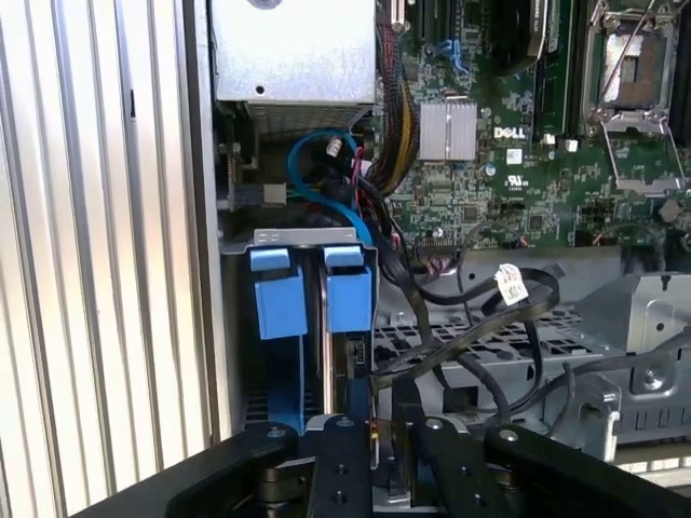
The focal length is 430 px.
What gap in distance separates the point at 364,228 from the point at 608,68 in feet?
0.845

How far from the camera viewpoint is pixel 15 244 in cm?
30.7

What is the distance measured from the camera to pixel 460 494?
8.0cm

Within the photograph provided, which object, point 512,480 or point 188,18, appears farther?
point 188,18

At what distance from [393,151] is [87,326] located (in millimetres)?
265

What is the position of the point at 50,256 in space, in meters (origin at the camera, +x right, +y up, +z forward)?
(-0.219, 0.006, 0.313)

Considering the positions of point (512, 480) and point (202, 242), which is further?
point (202, 242)

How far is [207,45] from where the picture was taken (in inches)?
6.08

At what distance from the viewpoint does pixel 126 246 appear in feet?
1.053

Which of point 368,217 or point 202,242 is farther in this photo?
point 368,217

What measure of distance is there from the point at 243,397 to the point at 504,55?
11.07 inches

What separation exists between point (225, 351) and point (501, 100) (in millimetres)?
277

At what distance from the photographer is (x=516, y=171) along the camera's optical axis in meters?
0.337

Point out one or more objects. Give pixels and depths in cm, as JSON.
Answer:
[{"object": "disk", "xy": [348, 313], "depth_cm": 19.3}]

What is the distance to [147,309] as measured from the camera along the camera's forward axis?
1.087 feet

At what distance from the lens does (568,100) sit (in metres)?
0.311

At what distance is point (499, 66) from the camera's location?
291 millimetres

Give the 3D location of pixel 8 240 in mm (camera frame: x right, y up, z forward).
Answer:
(-245, 17, 306)
